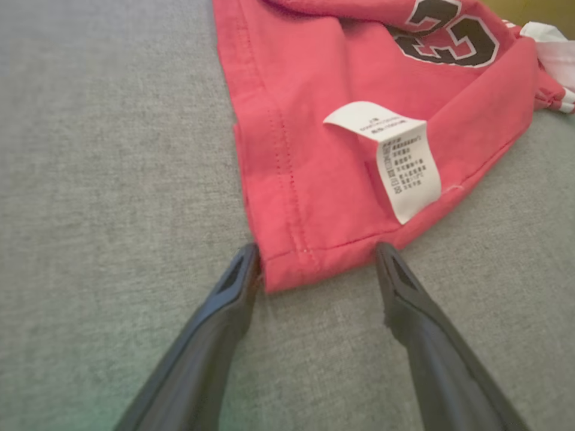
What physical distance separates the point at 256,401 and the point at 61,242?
0.073 meters

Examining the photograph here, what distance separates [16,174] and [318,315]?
107mm

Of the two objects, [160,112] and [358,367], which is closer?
[358,367]

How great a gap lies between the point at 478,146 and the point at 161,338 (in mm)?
167

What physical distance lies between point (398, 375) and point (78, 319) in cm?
9.4

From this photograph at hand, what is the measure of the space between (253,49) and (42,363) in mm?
160

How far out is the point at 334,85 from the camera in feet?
0.481

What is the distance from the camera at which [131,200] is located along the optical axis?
0.333 ft

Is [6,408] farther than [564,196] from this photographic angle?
No

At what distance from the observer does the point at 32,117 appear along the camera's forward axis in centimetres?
11.2

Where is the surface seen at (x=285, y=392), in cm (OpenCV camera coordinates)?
(-0.1, 5.0, 8.0)

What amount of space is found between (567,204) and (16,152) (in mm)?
254

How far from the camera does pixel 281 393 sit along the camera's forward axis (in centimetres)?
8.0

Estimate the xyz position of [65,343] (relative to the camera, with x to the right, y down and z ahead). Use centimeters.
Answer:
(-5.7, 3.3, 7.8)

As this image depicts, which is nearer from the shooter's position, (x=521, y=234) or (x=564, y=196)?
(x=521, y=234)

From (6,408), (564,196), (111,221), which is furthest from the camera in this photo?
(564,196)

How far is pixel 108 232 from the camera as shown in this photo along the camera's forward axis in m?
0.094

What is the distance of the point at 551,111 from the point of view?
0.210m

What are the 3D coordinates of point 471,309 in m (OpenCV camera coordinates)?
(0.071, 0.036, 0.105)

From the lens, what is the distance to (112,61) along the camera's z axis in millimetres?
136

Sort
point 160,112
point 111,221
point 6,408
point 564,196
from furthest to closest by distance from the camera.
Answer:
1. point 564,196
2. point 160,112
3. point 111,221
4. point 6,408

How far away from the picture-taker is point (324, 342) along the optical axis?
0.291 ft

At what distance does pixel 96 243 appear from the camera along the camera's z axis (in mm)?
92
